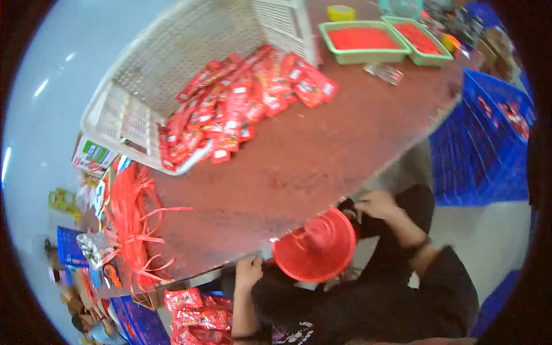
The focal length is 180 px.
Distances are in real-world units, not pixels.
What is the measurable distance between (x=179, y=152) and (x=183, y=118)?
134 mm

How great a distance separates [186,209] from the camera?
0.508m

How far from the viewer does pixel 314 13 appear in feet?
2.054

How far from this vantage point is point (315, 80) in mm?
491

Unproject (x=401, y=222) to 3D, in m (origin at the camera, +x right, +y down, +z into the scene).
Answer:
(0.303, 0.132, 0.312)

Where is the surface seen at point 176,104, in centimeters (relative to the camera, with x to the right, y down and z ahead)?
(-43.3, -27.6, 68.1)

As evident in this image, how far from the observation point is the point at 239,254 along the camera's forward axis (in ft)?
1.451

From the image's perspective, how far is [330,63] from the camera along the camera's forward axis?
1.800 feet

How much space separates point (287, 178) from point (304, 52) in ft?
1.253

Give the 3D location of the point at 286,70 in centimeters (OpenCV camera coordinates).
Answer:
(4.6, -30.9, 51.3)

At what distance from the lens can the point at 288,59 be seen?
0.528 metres

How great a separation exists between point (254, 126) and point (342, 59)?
403mm

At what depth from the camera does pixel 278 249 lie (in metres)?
0.487

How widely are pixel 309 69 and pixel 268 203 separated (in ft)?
1.397

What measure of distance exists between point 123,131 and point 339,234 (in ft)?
2.414

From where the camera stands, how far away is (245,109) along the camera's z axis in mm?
521

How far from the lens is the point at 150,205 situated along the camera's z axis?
1.959 ft
